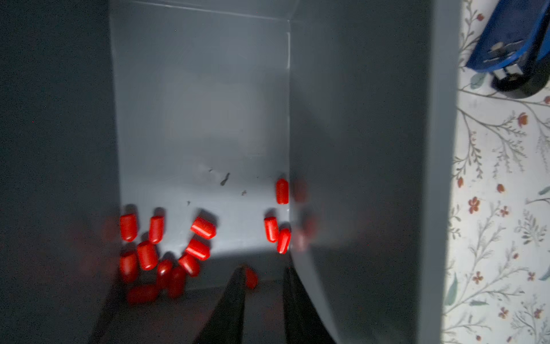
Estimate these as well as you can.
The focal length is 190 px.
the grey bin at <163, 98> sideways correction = 7.6 cm left
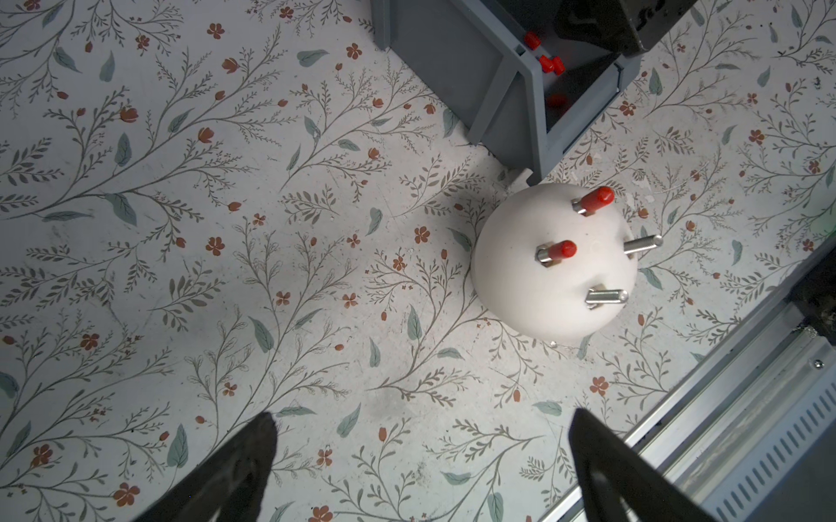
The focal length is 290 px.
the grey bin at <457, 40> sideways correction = 3.2 cm right
